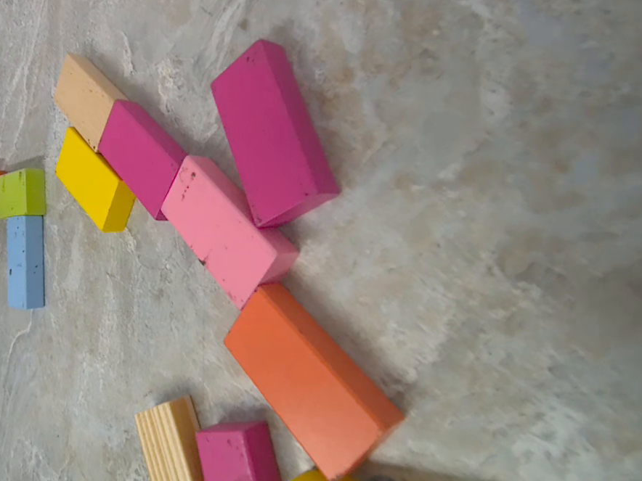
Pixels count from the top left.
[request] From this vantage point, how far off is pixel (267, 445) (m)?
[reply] 0.202 metres
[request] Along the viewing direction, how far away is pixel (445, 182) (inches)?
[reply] 6.7 inches
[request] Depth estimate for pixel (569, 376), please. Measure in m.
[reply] 0.160 metres
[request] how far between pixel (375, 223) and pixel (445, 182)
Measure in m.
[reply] 0.025 metres
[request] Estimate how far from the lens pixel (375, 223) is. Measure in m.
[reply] 0.182 metres
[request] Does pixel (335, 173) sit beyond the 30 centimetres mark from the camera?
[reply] no
